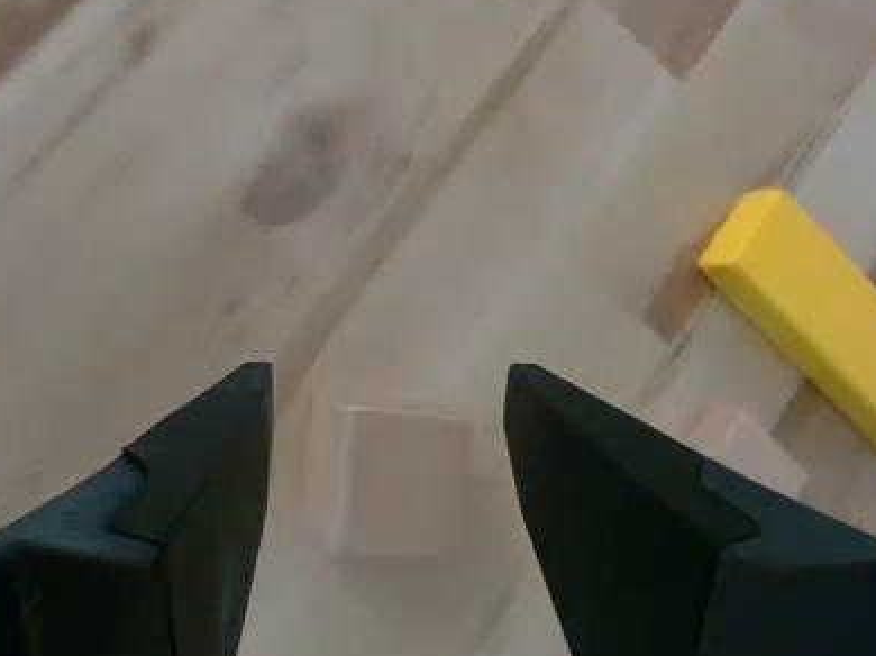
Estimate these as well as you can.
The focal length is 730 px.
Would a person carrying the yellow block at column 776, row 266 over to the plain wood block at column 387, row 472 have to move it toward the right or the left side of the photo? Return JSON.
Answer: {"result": "left"}
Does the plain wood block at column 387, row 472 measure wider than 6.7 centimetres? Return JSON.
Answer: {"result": false}
